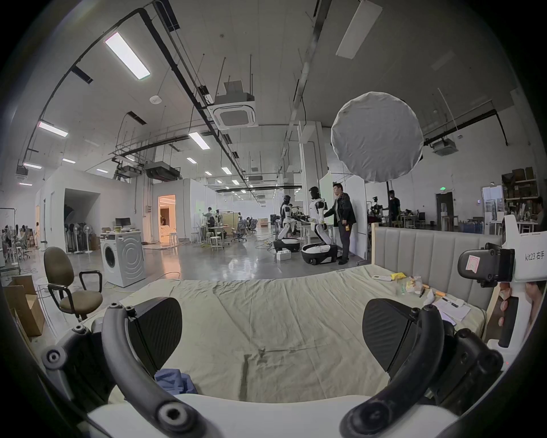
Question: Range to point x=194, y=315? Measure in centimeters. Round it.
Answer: 68

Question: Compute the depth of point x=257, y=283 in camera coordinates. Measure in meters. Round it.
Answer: 1.15

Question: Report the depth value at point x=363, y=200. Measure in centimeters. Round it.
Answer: 276

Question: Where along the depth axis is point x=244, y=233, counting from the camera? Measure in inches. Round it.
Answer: 279

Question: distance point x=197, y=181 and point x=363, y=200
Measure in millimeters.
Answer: 7522

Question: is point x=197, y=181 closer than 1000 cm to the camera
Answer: Yep

